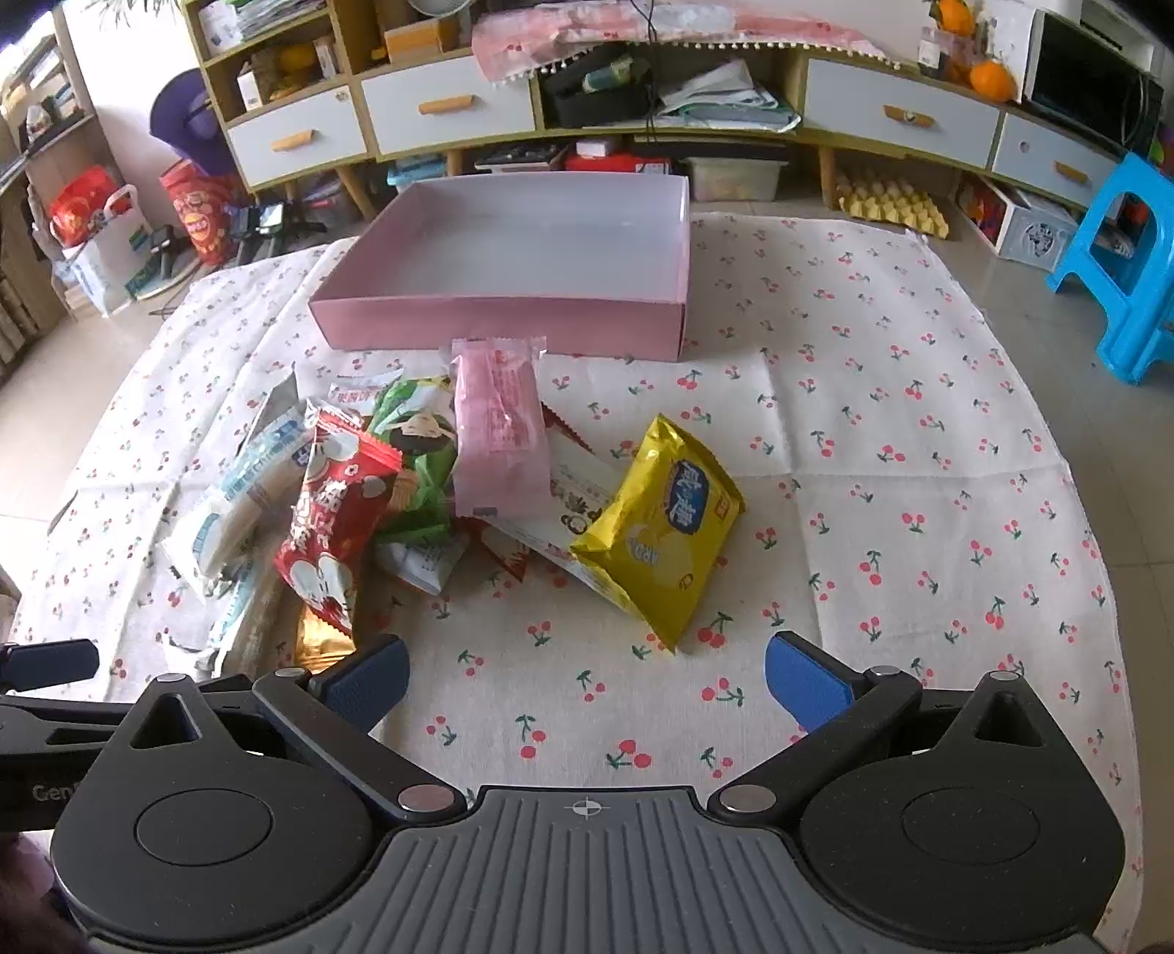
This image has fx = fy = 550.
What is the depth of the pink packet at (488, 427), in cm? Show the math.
Physical span: about 3.7 cm
Edge pixels: (456, 427), (544, 427)
Apparent span = 544 - 456 = 88 px
Depth = focal length * physical span / apparent span = 550 * 3.7 / 88 = 23.1 cm
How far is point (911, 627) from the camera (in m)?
0.219
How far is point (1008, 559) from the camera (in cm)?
22.9
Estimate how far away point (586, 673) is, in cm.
22.4
